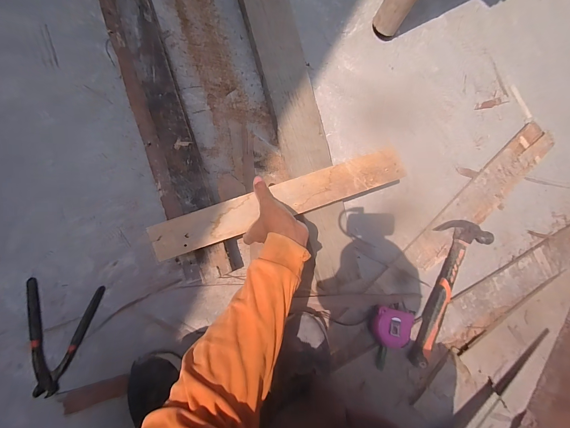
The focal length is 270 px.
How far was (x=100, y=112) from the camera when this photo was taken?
0.53 metres

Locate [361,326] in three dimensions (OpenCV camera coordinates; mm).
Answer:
(165, 242, 584)

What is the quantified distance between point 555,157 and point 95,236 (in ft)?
3.44

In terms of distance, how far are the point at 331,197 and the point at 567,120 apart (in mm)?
623

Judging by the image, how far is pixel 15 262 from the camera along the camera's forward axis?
20.23 inches

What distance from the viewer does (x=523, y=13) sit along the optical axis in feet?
2.07

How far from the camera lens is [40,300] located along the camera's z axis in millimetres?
520

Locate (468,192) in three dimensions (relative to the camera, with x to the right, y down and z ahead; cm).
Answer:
(41.1, -4.8, 60.5)

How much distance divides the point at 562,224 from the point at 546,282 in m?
0.15

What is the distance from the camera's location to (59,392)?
0.52 m

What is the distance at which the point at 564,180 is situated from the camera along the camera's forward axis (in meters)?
0.65

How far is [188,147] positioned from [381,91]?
1.404 feet

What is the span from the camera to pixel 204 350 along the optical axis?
0.30 m

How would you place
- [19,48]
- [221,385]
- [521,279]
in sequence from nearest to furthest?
1. [221,385]
2. [19,48]
3. [521,279]

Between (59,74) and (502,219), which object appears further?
(502,219)

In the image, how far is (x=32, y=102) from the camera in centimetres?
51.4

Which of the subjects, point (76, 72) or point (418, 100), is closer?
point (76, 72)

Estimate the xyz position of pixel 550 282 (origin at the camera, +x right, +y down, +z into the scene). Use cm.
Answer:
(60.2, 15.4, 61.4)

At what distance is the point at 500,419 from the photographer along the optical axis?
0.61 metres

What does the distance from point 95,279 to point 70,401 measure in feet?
0.79

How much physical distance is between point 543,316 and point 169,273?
2.705ft

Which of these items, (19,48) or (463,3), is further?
(463,3)

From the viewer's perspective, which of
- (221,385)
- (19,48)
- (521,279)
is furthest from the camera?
(521,279)
